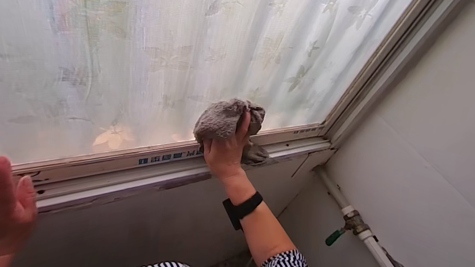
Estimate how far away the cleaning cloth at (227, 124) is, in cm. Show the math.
Edges: (193, 128), (261, 128)
Physical size ≈ 15.4 cm
Size in the image = 261 - 193 = 68 px
Focal length ≈ 240 px
Distance from the camera = focal length · physical size / size in the image = 240 · 15.4 / 68 = 54.4 cm
